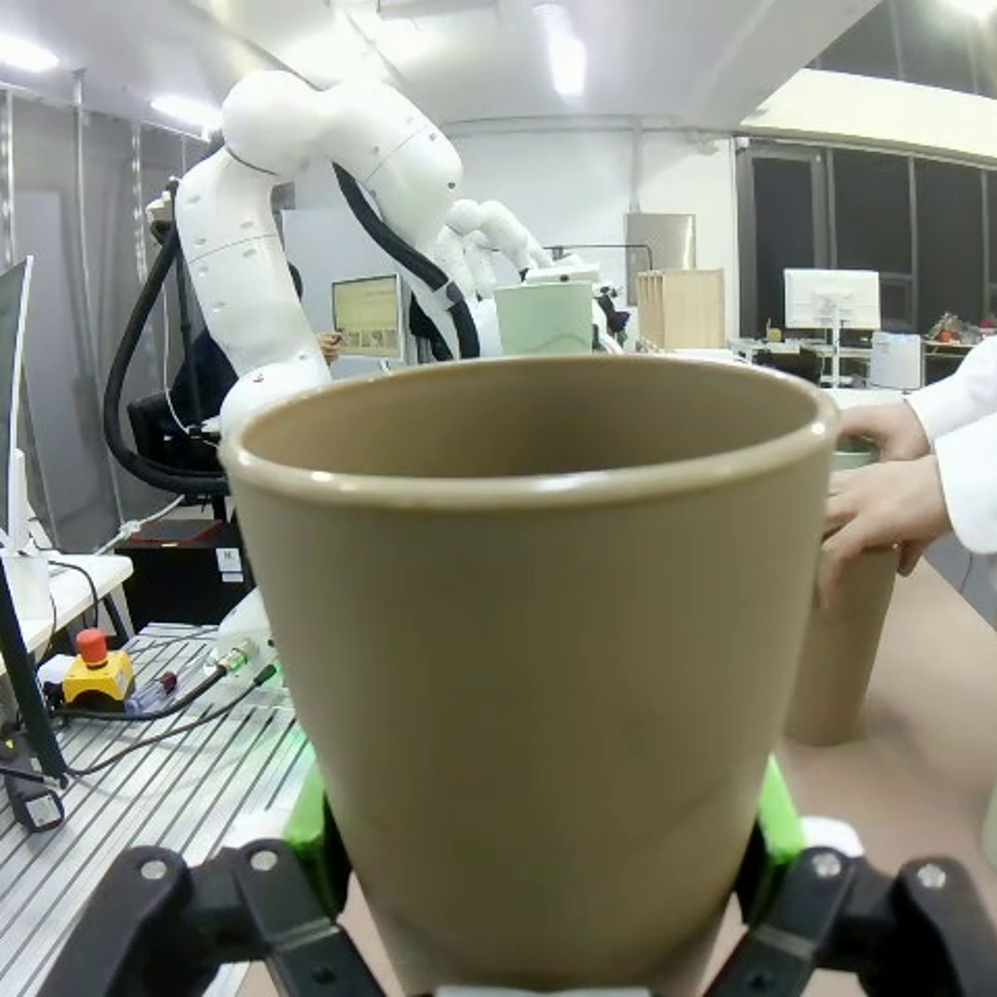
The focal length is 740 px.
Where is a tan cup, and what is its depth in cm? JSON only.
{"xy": [522, 559], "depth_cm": 6.0}
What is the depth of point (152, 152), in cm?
382.1
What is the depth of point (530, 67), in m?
3.980
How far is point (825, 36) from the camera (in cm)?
311.0
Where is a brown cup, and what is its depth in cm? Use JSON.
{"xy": [840, 649], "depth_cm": 47.7}
